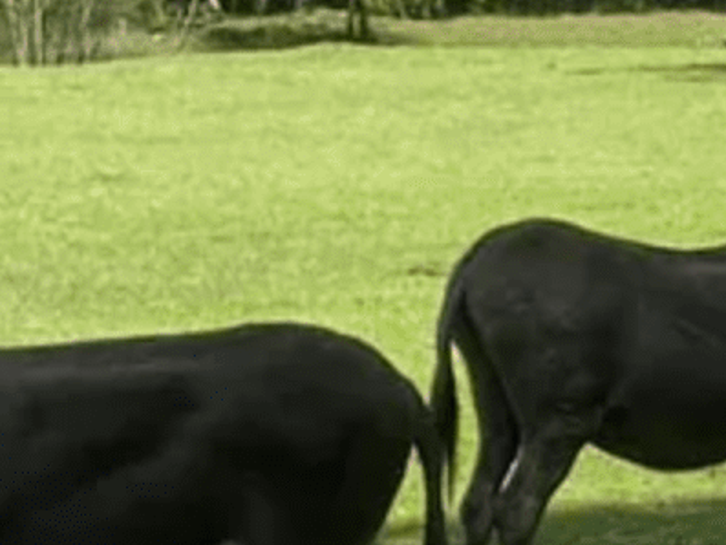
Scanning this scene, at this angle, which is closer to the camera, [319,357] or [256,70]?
[319,357]

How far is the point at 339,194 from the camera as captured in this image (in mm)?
26848

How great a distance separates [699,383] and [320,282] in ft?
36.1

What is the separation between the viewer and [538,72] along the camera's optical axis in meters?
45.2

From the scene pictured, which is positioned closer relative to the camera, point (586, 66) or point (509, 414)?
point (509, 414)

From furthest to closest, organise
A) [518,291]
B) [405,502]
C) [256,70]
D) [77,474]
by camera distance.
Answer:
[256,70] → [405,502] → [518,291] → [77,474]

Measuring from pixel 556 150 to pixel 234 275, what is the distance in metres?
10.0

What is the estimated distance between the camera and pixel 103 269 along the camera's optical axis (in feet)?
71.8

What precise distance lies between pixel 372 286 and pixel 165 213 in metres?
5.02

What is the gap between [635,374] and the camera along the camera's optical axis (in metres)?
10.1

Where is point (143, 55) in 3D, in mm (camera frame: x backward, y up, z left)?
(-55945, 3586, 3624)

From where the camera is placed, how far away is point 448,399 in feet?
32.7

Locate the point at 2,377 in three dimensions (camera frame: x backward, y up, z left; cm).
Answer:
(-739, -23, 79)

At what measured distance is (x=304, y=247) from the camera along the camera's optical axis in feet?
75.6

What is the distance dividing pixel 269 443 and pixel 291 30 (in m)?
62.4

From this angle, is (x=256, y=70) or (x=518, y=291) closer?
(x=518, y=291)

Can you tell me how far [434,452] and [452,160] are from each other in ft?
74.3

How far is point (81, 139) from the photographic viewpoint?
32.9m

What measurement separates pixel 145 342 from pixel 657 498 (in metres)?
6.31

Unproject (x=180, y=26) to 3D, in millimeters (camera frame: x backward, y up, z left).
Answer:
(-63235, 4605, 3413)

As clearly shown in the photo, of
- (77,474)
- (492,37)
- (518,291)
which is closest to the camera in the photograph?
(77,474)

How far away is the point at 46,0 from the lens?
5466 centimetres

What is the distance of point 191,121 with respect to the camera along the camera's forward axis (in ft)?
116
